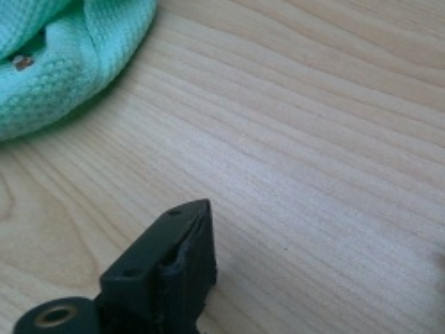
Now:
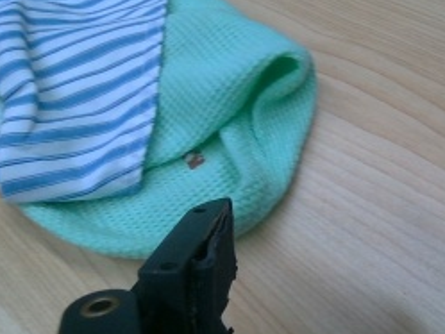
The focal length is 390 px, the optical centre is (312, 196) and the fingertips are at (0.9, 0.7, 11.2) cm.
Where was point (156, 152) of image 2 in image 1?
out of view
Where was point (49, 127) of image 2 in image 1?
out of view
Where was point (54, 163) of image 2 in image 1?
out of view
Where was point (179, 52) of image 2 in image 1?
out of view
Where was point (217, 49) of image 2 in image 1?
out of view
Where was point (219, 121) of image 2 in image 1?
[44, 17]
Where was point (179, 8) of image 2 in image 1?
out of view
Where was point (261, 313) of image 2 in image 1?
[73, 196]
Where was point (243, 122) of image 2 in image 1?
[75, 20]
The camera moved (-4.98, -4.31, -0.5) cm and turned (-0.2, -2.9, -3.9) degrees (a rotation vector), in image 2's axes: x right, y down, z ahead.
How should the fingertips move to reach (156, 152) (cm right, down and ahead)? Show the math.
Match in image 1: out of view, so can't triangulate
Estimated depth: about 14.8 cm
Right of the camera = (x - centre x) * depth / focal length = (156 - 312) * 14.8 / 390 = -5.9 cm
Down from the camera = (y - centre y) * depth / focal length = (152 - 196) * 14.8 / 390 = -1.7 cm
Offset = (right, down, depth) - fingertips = (-5.9, -1.7, 14.8) - (0.9, 0.7, 11.2) = (-6.8, -2.4, 3.6) cm
Between the fingers? no
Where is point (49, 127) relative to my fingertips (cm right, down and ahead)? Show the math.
Match in image 1: out of view, so can't triangulate
Estimated depth: about 14.1 cm
Right of the camera = (x - centre x) * depth / focal length = (49 - 312) * 14.1 / 390 = -9.5 cm
Down from the camera = (y - centre y) * depth / focal length = (127 - 196) * 14.1 / 390 = -2.5 cm
Offset = (right, down, depth) - fingertips = (-9.5, -2.5, 14.1) - (0.9, 0.7, 11.2) = (-10.4, -3.2, 2.9) cm
Between the fingers? no
